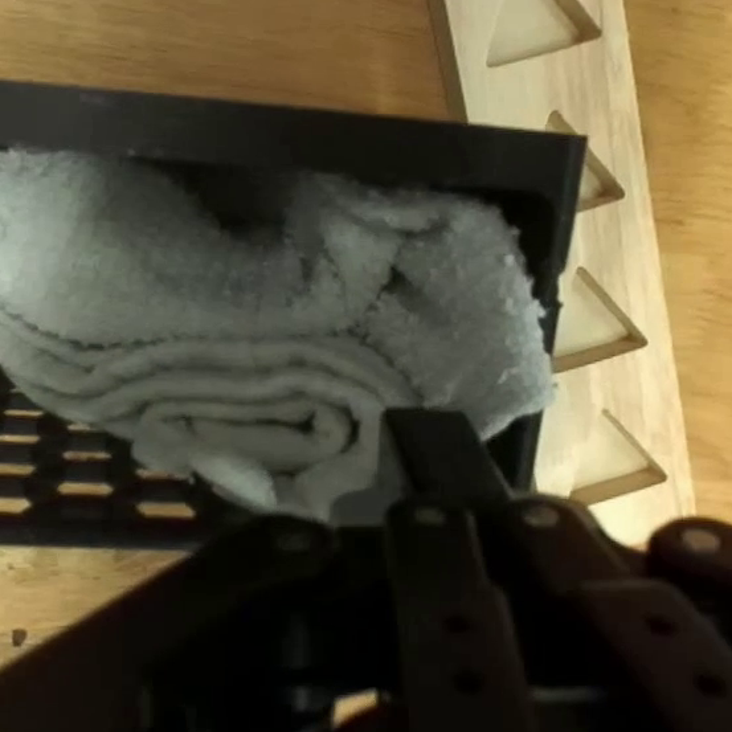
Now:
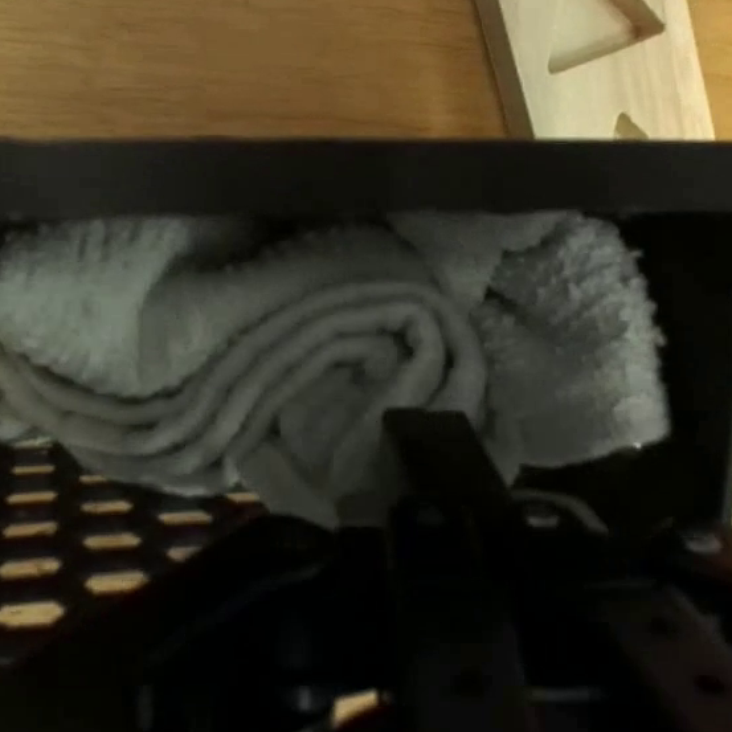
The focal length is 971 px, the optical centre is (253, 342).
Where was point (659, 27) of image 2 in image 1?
[597, 32]
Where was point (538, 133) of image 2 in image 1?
[470, 120]
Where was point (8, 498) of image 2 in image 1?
out of view
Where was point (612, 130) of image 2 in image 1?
[543, 124]
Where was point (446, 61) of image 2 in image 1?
[396, 47]
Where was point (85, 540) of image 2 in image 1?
out of view
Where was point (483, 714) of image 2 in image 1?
on the gripper
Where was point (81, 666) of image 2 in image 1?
on the gripper
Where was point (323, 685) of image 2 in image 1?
on the gripper
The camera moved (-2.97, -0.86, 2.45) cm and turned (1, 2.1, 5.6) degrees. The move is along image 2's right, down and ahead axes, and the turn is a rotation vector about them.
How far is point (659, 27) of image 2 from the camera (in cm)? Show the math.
Same point in image 1: (597, 32)
Lens distortion: small
Corrected for the turn = (597, 32) rotated by (-1, -2.1, -5.6) degrees = (525, 24)
Disparity in x = 525 - 659 = -134 px
Pixels from centre = 525 - 253 = 272 px
Depth = (focal length * move right - pixels from centre * move ahead) / disparity = (971 * (-2.97) - 272 * 2.45) / (-134) = (-2883.87 - 666.4) / (-134) = -3550.27 / (-134) = 26.5 cm
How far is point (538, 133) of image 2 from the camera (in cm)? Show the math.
Same point in image 1: (470, 120)
Lens distortion: small
Corrected for the turn = (470, 120) rotated by (-1, -2.1, -5.6) degrees = (411, 121)
Disparity in x = 411 - 538 = -127 px
Pixels from centre = 411 - 253 = 158 px
Depth = (focal length * move right - pixels from centre * move ahead) / disparity = (971 * (-2.97) - 158 * 2.45) / (-127) = (-2883.87 - 387.1) / (-127) = -3270.97 / (-127) = 25.8 cm
